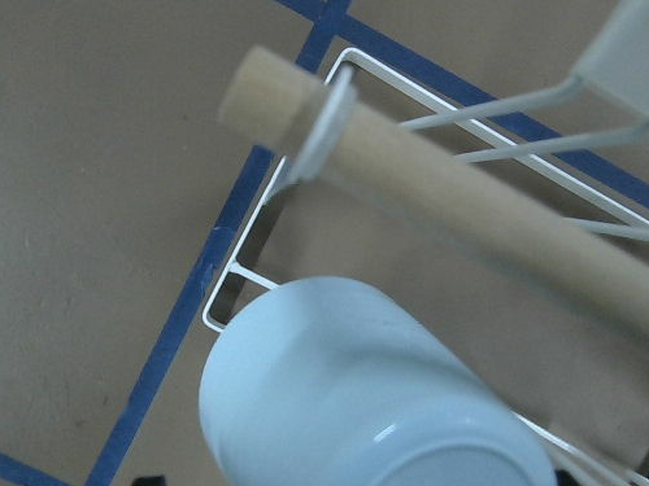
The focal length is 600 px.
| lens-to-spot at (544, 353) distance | 27.9 centimetres |
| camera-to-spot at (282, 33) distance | 26.3 centimetres |
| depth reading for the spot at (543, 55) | 27.6 centimetres |
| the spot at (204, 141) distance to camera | 26.0 centimetres |
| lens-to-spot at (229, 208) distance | 26.1 centimetres |
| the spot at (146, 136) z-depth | 25.7 centimetres |
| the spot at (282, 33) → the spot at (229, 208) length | 7.9 centimetres |
